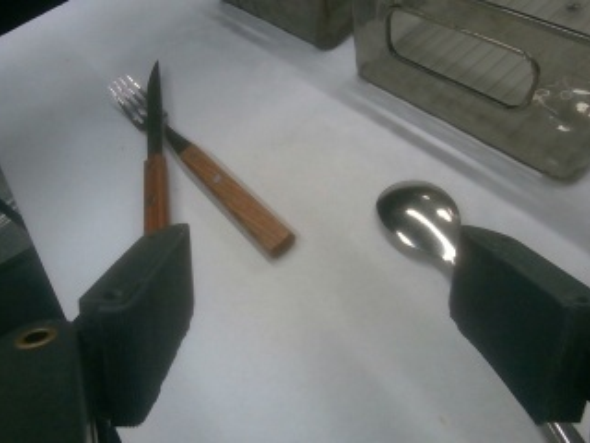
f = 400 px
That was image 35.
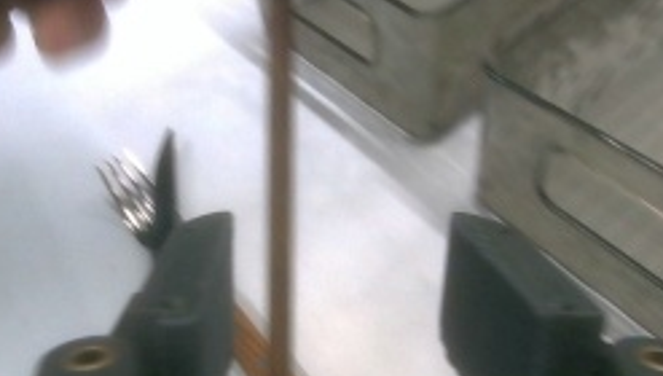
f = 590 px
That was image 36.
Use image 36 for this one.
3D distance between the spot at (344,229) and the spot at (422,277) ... 4 centimetres
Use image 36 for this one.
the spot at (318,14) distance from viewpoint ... 32 centimetres
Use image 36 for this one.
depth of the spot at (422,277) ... 25 centimetres
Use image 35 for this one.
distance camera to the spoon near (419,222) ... 21 centimetres
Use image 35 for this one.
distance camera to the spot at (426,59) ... 27 centimetres
